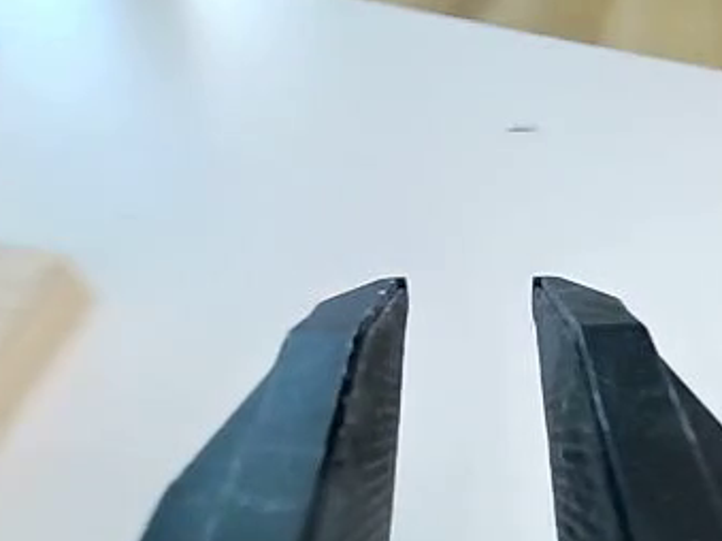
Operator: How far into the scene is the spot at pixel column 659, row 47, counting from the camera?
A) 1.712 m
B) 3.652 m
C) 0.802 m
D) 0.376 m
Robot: D
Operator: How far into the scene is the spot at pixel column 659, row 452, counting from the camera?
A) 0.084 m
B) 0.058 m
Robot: B
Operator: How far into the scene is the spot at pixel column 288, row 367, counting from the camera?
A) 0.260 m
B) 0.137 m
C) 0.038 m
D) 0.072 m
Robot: D
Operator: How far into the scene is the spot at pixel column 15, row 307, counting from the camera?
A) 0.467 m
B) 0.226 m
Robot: B
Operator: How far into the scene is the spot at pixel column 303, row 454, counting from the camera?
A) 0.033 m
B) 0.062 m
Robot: B
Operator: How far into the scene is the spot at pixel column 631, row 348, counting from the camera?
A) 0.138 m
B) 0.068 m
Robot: B
